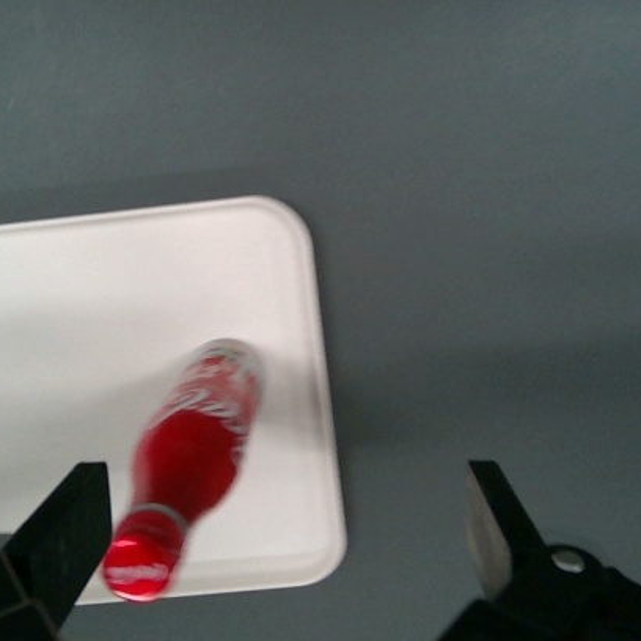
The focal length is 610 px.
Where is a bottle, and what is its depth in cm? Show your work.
Position in the image: (189, 453)
Opposite edges: (137, 447), (226, 492)
Apparent size = √((226 − 137)² + (492 − 447)²) = 100 px
Physical size ≈ 4.3 cm
Distance from the camera = focal length × physical size ÷ apparent size = 610 × 4.3 ÷ 100 = 26.2 cm
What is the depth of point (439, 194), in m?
0.36
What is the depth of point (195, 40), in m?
0.35
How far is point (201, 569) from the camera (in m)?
0.41
